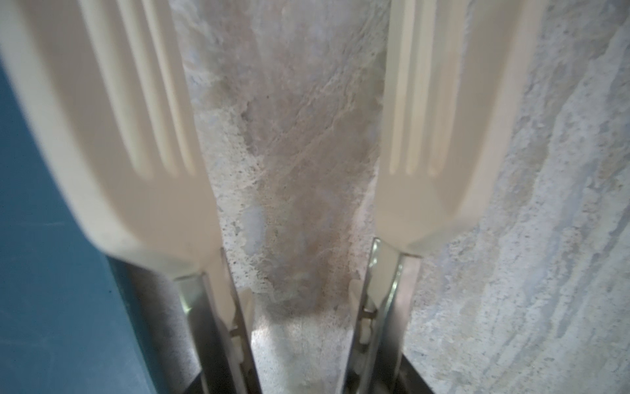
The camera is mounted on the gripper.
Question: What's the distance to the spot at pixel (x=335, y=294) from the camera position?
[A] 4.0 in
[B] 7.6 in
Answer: A

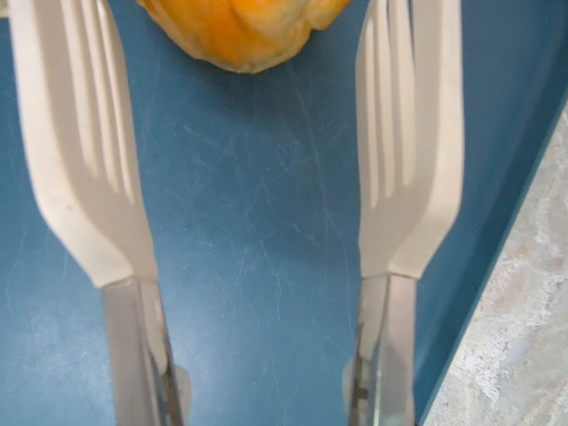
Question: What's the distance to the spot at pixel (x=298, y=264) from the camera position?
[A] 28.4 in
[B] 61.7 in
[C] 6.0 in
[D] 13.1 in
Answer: C

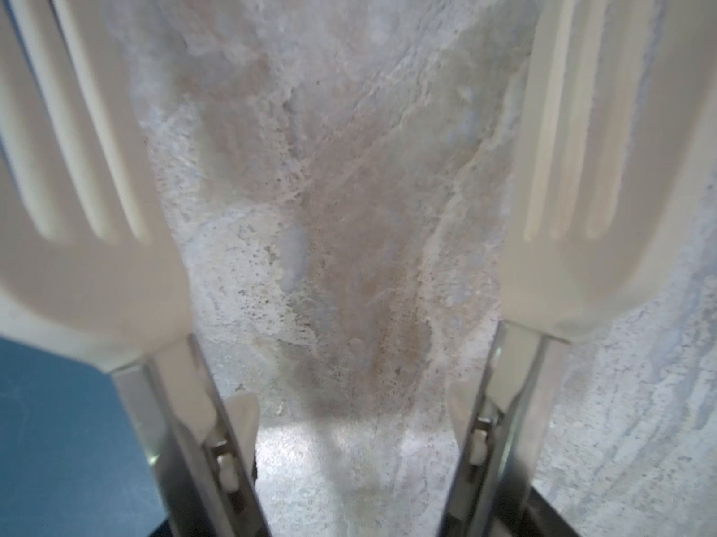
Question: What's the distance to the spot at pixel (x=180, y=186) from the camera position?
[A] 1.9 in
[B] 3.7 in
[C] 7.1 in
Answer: B

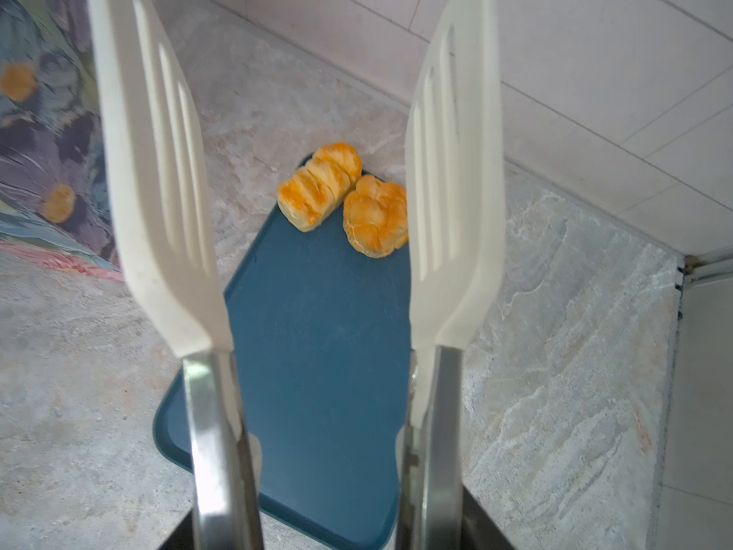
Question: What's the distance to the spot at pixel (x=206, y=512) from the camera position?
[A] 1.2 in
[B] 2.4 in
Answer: B

